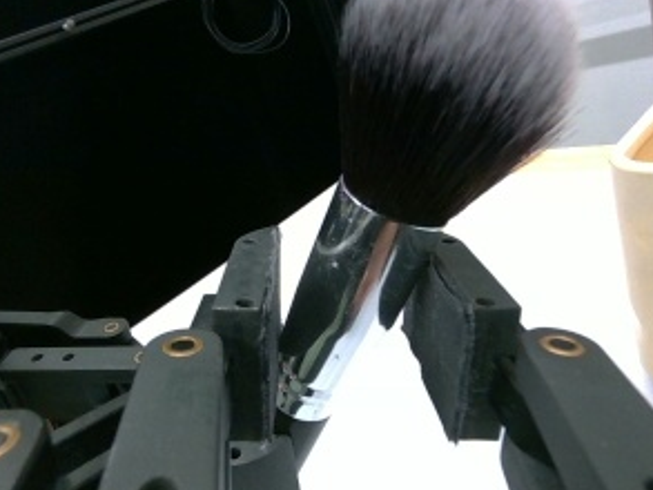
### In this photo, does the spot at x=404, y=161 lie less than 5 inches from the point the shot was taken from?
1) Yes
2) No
1

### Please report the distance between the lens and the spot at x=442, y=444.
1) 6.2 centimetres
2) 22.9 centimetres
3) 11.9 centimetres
2

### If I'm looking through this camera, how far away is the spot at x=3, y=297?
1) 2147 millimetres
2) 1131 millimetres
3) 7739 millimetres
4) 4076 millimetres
2

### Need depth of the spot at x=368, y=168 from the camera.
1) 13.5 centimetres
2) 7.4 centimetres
2

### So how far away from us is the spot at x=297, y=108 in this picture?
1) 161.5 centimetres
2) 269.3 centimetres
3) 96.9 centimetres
1

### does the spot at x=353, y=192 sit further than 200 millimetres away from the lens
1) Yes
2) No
2

